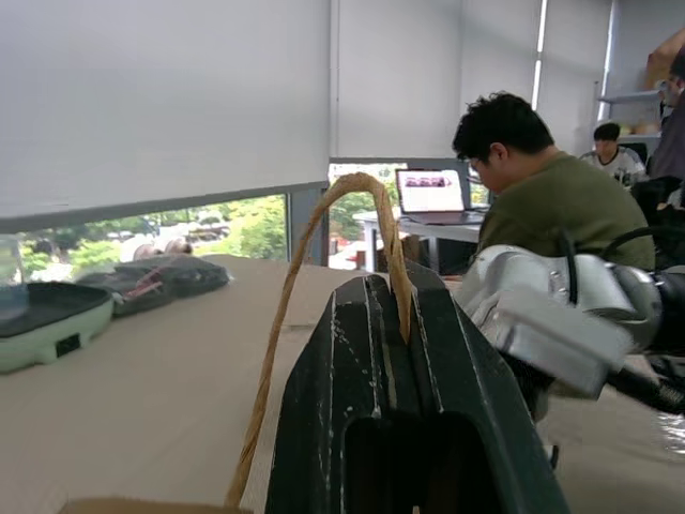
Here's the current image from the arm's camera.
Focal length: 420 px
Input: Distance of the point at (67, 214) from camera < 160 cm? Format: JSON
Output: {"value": true}
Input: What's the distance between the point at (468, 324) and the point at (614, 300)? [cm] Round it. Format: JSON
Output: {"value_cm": 23}
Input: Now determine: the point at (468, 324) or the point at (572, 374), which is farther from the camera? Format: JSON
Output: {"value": "point at (572, 374)"}
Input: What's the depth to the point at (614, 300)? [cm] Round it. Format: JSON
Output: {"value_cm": 25}
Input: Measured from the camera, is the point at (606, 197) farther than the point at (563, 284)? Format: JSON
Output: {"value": true}
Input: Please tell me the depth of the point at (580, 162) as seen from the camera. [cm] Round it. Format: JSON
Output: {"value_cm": 93}
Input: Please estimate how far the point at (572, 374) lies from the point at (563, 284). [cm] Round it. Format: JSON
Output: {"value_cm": 11}
